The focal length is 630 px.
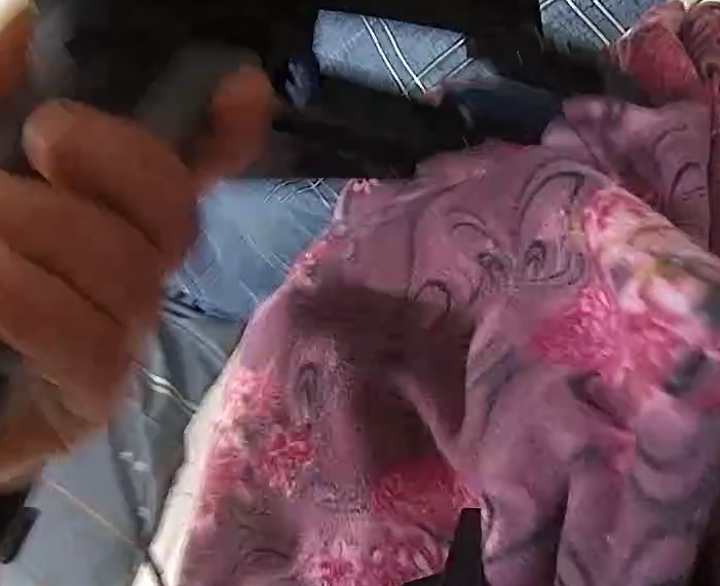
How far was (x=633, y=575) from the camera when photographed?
0.07 m

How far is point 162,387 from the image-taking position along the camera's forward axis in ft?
2.51

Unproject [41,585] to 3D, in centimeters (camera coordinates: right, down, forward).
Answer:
(-40.1, 31.4, 62.2)

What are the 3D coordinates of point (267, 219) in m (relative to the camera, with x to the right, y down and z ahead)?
(-0.101, -0.078, 0.671)

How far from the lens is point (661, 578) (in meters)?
0.07

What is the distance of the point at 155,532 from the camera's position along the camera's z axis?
0.62 metres

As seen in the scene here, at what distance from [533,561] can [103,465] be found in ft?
2.42

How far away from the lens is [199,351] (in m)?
0.79

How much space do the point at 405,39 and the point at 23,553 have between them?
28.02 inches

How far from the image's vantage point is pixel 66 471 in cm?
73.6

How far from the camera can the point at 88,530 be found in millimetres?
660

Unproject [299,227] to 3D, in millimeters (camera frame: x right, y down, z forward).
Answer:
(-64, -66, 646)

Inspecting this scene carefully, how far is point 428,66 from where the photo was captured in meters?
0.47

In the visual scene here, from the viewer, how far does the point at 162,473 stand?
678 mm
